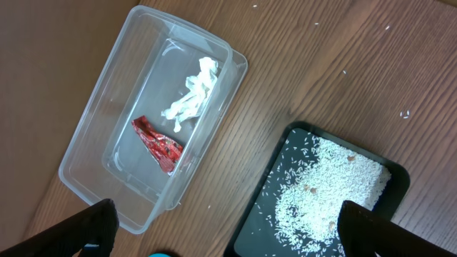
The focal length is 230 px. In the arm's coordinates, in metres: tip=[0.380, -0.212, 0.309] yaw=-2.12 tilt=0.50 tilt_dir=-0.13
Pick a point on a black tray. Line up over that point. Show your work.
Black tray: pixel (397, 185)
Where the gripper would land: (266, 151)
Error right in the image ≈ 0.194 m
Error up in the image ≈ -0.045 m
Image right, in the arm's axes = (cos(yaw), sin(yaw)) = (cos(-2.12), sin(-2.12)) = (-0.522, -0.853)
Image up, in the arm's axes = (-sin(yaw), cos(yaw)) = (0.853, -0.522)
Move = error right * image right + error up * image up = 0.194 * (-0.522, -0.853) + (-0.045) * (0.853, -0.522) = (-0.140, -0.142) m
New position = tip + move = (0.380, -0.212) + (-0.140, -0.142) = (0.240, -0.354) m
Length of the move = sqrt((-0.140)^2 + (-0.142)^2) = 0.199 m
Lined up already (within 0.02 m)? 0.199 >= 0.02, so no
